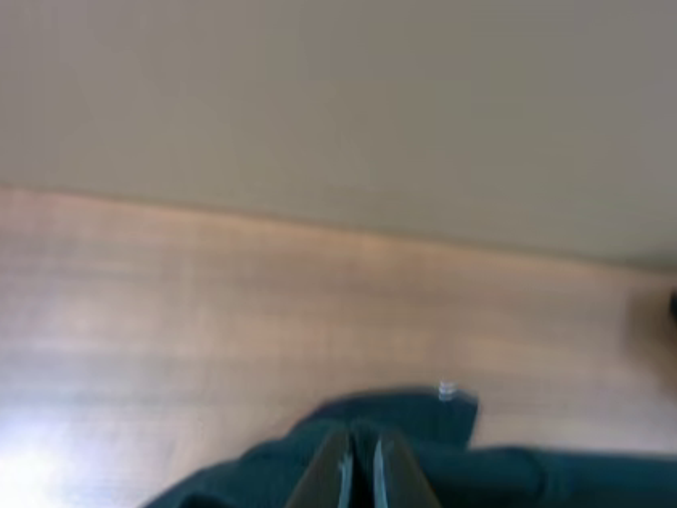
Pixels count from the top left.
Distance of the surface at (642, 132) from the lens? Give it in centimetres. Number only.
52.2

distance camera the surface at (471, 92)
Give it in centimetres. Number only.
49.6

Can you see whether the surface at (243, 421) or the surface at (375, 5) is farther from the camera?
surface at (243, 421)

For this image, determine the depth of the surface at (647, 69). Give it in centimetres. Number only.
46.2

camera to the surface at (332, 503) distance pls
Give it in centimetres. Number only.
6.6

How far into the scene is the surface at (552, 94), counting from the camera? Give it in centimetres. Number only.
49.0

